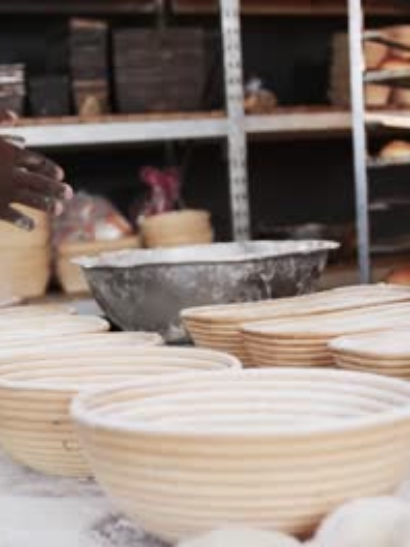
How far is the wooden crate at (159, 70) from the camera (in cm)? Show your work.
Opposite edges: (113, 70), (207, 70)
Physical size ≈ 28.8 cm
Size in the image = 207 − 113 = 94 px
Focal length ≈ 1060 px
Distance = focal length × physical size ÷ size in the image = 1060 × 28.8 ÷ 94 = 324.8 cm
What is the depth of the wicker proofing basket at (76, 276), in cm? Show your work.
Opposite edges: (53, 257), (141, 246)
Physical size ≈ 26.0 cm
Size in the image = √((141 − 53)² + (257 − 246)²) = 89 px
Distance = focal length × physical size ÷ size in the image = 1060 × 26.0 ÷ 89 = 309.7 cm
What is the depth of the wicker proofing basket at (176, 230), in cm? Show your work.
Opposite edges: (139, 232), (212, 225)
Physical size ≈ 21.7 cm
Size in the image = √((212 − 139)² + (232 − 225)²) = 73 px
Distance = focal length × physical size ÷ size in the image = 1060 × 21.7 ÷ 73 = 315.1 cm
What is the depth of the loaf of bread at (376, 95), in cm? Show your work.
Opposite edges: (364, 95), (391, 95)
Physical size ≈ 9.0 cm
Size in the image = 391 − 364 = 27 px
Distance = focal length × physical size ÷ size in the image = 1060 × 9.0 ÷ 27 = 353.3 cm
